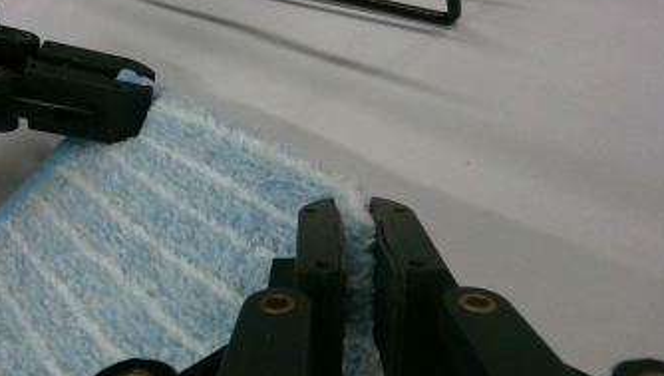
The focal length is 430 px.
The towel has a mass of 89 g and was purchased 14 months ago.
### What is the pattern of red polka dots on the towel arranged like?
It has white stripes, not red dots.

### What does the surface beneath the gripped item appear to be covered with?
Smooth, pale fabric, seemingly.

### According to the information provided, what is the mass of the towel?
The mass of the towel is 89 g.

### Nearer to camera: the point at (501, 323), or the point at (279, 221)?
The point at (501, 323)

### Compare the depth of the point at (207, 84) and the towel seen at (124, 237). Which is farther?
The point at (207, 84)

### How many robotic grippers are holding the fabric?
Two grippers.

